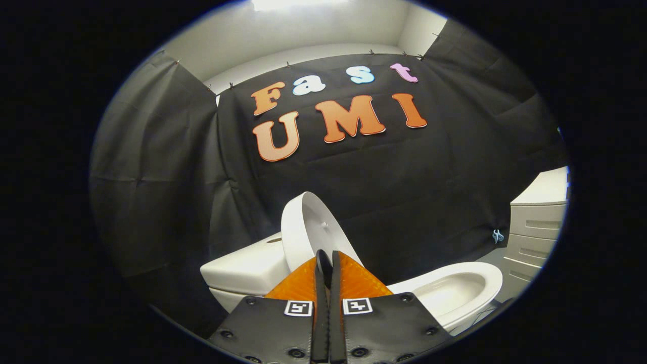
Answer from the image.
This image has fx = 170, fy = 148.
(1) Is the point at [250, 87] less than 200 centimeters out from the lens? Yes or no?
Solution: yes
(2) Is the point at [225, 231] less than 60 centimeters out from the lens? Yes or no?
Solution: no
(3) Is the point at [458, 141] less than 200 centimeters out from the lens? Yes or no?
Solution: yes
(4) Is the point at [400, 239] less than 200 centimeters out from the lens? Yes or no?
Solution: yes
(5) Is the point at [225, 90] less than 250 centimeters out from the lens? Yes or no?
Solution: yes
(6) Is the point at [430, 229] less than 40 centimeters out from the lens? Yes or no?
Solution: no
